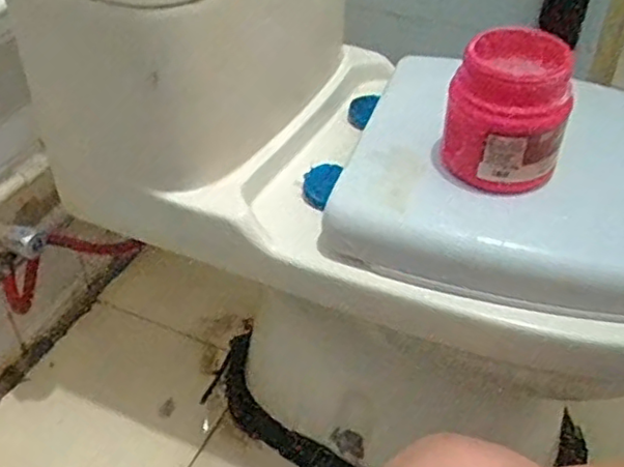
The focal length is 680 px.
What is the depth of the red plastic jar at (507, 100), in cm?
57.3
